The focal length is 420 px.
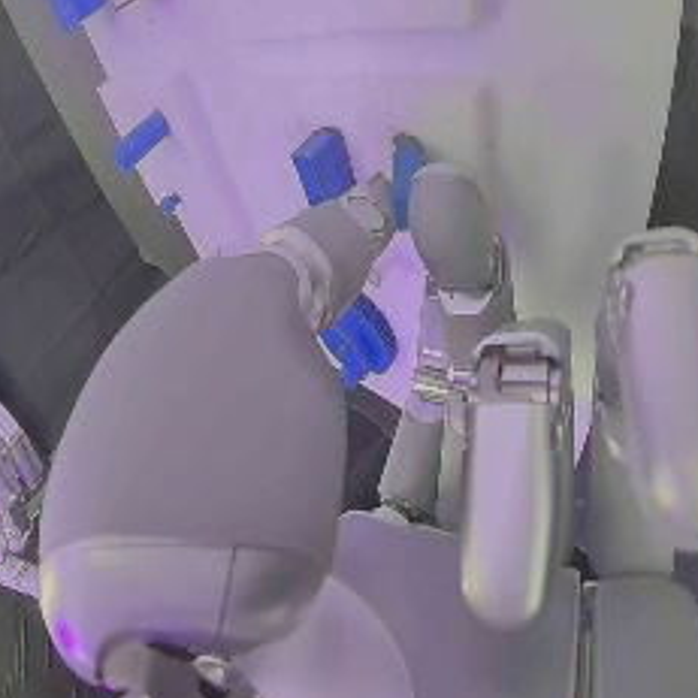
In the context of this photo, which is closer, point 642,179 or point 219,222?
point 642,179

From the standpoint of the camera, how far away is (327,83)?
0.136 metres

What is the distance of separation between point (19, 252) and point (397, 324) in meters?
1.288

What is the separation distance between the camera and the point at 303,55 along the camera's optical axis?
138 millimetres

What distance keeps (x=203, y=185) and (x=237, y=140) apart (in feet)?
0.174

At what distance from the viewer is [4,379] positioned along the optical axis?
1.050 meters

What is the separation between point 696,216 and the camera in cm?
9.0

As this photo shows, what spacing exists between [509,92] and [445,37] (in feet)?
0.073

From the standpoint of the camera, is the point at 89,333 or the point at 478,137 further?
the point at 89,333

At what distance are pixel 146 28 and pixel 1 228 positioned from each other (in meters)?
1.140

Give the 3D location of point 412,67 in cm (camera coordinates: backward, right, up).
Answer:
(-11.5, 2.0, 7.1)

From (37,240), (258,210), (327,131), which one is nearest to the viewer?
(327,131)

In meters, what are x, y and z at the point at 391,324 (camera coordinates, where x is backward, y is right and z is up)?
(-0.232, 0.024, 0.011)

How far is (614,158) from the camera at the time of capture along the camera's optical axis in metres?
0.092

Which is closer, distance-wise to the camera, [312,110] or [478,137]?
[478,137]

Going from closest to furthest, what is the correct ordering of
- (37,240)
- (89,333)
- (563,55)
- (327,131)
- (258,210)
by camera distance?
(563,55)
(327,131)
(258,210)
(37,240)
(89,333)

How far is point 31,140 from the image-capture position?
900 mm

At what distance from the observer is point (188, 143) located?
22.7cm

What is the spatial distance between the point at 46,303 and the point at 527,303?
4.696ft

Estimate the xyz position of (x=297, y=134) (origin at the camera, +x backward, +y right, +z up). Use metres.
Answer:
(-0.165, -0.023, 0.074)

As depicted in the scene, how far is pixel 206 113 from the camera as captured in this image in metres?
0.214

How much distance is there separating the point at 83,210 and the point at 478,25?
1395 mm

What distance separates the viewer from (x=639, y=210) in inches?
3.77
